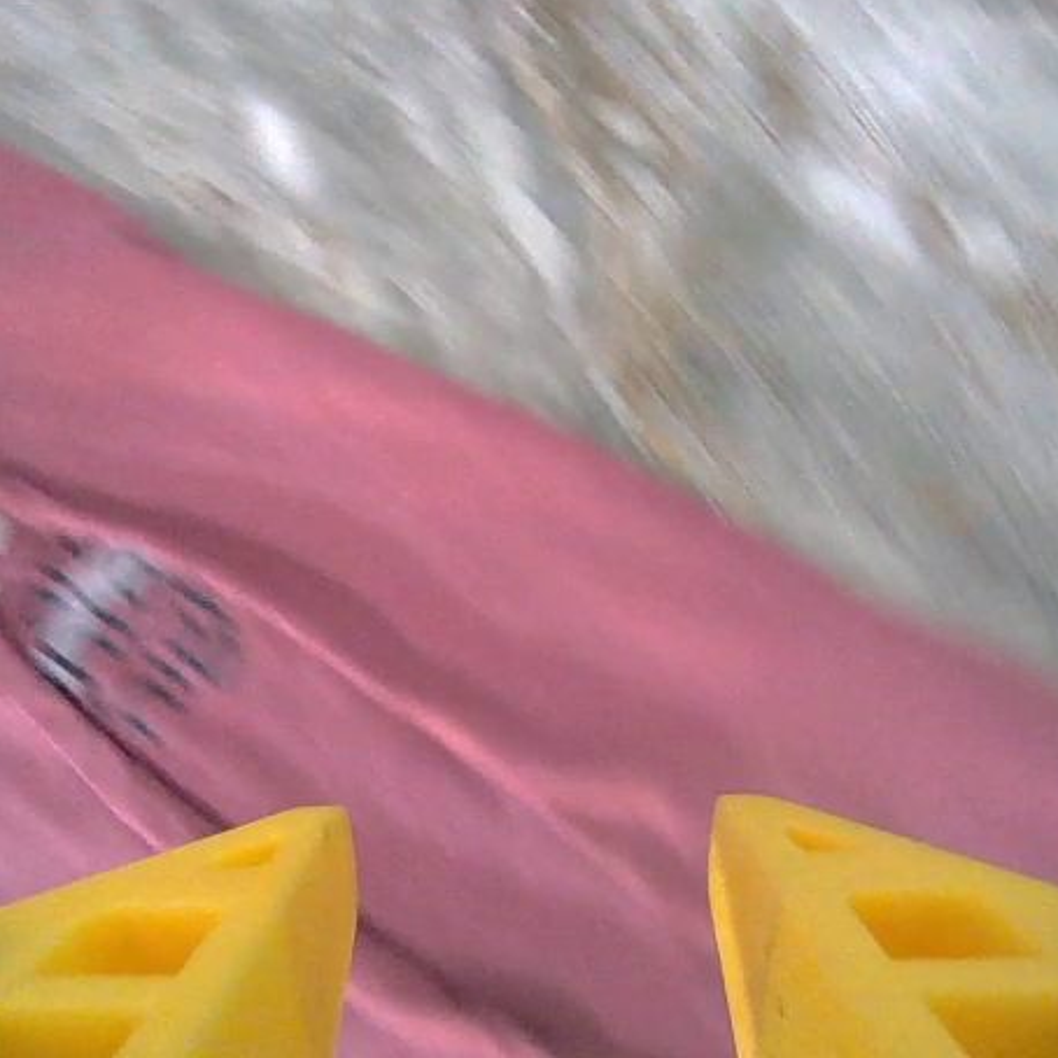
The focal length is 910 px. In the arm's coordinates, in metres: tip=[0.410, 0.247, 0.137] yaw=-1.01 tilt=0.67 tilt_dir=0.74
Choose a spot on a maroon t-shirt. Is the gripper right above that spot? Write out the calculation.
Maroon t-shirt: pixel (278, 569)
Where the gripper would land: (604, 765)
Gap right in the picture ≈ -0.080 m
Gap up in the picture ≈ 0.048 m
Picture right, in the arm's axes = (cos(yaw), sin(yaw)) = (cos(-1.01), sin(-1.01)) = (0.532, -0.847)
Picture up, in the arm's axes = (-sin(yaw), cos(yaw)) = (0.847, 0.532)
Move = gap right × picture right + gap up × picture up = -0.080 × (0.532, -0.847) + 0.048 × (0.847, 0.532) = (-0.002, 0.093) m
Target = tip + move = (0.410, 0.247) + (-0.002, 0.093) = (0.408, 0.340) m
Distance to move = √((-0.002)² + 0.093²) = 0.093 m
Lined up (within 0.02 m)? 0.093 ≥ 0.02, so no
